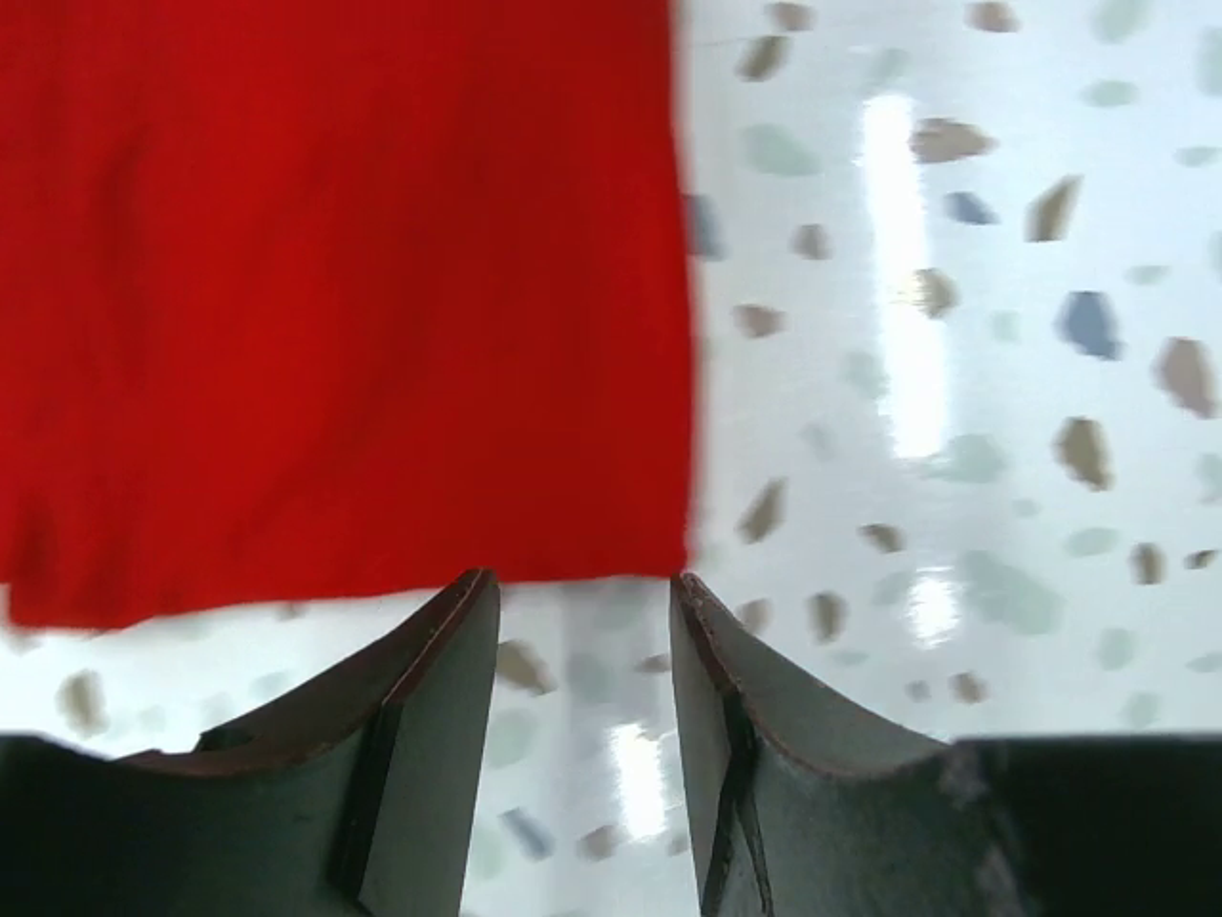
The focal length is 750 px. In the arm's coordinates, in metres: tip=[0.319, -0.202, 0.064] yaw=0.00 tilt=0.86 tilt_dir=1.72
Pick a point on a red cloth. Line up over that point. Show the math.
Red cloth: at (346, 335)
Where the gripper would land: (624, 558)
Offset right in the picture ≈ -0.077 m
Offset up in the picture ≈ 0.061 m
Picture right, in the arm's axes = (cos(yaw), sin(yaw)) = (cos(0.00), sin(0.00)) = (1.000, 0.000)
Picture up, in the arm's axes = (-sin(yaw), cos(yaw)) = (0.000, 1.000)
Move = offset right · picture right + offset up · picture up = -0.077 · (1.000, 0.000) + 0.061 · (0.000, 1.000) = (-0.077, 0.061) m
Target = tip + move = (0.319, -0.202) + (-0.077, 0.061) = (0.242, -0.141) m
Distance to move = √((-0.077)² + 0.061²) = 0.098 m
Lined up before the move (within 0.02 m)? 0.098 ≥ 0.02, so no
